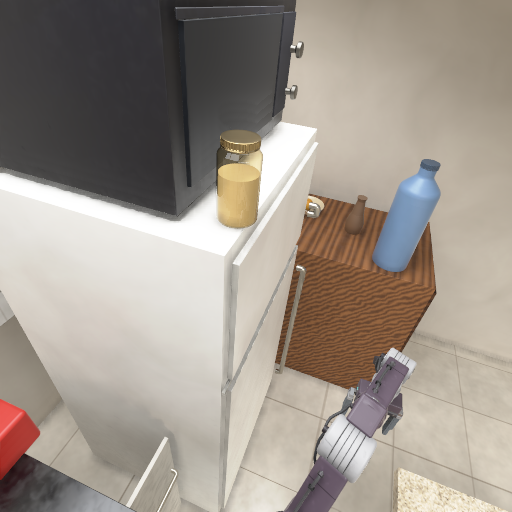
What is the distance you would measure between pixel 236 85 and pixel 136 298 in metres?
0.550

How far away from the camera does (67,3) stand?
1.658ft

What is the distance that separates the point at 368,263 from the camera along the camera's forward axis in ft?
5.670

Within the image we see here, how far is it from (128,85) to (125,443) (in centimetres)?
156.7

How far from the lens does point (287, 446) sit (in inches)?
78.29

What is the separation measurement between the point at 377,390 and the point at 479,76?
69.63 inches

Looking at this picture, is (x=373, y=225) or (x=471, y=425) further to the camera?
(x=471, y=425)

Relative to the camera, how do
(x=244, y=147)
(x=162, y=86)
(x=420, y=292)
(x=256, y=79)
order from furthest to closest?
(x=420, y=292) > (x=256, y=79) > (x=244, y=147) > (x=162, y=86)

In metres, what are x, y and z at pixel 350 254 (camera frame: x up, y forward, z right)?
(0.008, 1.776, 0.506)

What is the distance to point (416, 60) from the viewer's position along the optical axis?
1.720 m

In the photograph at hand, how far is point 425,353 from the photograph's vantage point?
260.1 centimetres

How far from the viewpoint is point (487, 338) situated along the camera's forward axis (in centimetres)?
253.8

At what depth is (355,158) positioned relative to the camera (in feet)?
6.923

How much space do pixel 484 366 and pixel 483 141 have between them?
1724 mm

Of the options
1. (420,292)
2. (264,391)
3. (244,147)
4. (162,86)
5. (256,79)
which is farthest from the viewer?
(264,391)

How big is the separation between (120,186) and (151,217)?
0.087 meters

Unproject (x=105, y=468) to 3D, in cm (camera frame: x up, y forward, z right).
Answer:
(-116.9, 182.6, -82.8)

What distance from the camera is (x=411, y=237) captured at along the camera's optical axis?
1.547 meters

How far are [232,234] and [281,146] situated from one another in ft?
1.742

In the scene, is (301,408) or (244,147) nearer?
(244,147)

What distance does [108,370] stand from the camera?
1123mm

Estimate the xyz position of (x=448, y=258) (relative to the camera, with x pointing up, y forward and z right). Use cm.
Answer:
(-1.7, 227.8, 132.2)

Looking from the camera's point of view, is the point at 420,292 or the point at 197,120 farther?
the point at 420,292
